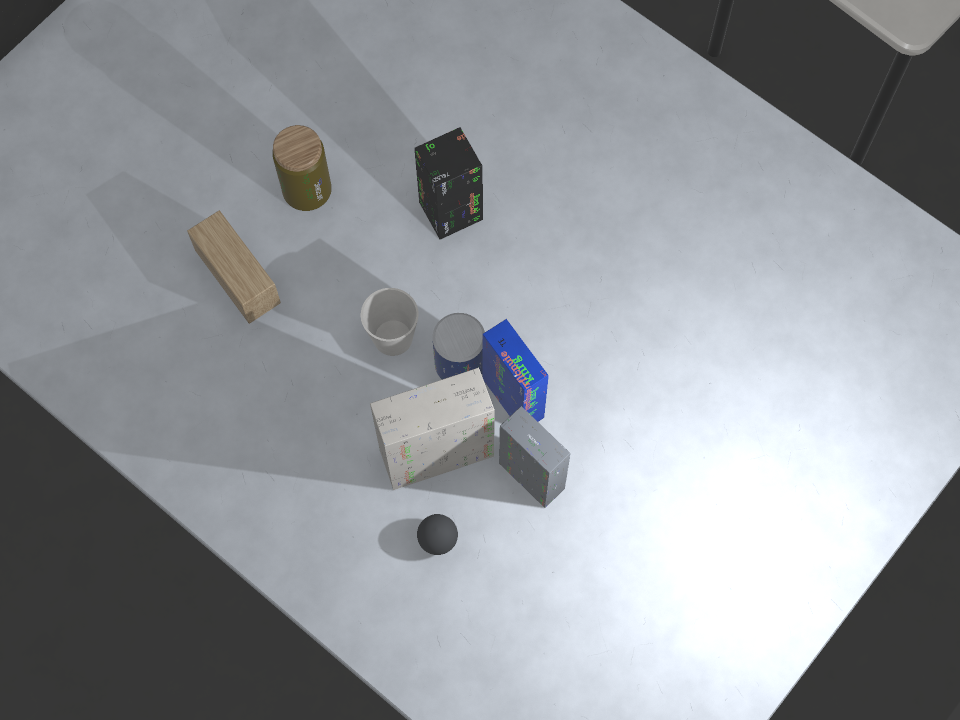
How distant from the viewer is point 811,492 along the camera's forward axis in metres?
2.249

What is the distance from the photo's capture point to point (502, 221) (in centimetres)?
240.0

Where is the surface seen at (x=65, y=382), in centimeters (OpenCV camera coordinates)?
(-60.2, 3.3, 231.2)

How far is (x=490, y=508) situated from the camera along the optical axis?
224.3 cm

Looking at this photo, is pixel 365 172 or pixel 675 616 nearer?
pixel 675 616

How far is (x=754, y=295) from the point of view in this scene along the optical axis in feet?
7.728

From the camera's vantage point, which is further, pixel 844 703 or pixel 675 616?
pixel 844 703

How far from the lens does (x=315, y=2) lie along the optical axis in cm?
253.7

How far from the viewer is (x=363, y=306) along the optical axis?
7.397 feet

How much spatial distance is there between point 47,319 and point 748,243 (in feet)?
3.434

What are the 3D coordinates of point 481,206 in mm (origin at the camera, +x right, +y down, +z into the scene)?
(2, -227, 2355)

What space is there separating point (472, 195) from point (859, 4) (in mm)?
980

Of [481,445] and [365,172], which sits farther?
[365,172]

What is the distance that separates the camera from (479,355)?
2.221 meters

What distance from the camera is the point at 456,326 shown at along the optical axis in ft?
7.289

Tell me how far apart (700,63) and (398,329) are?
64.7cm

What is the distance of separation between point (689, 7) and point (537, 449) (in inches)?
63.65
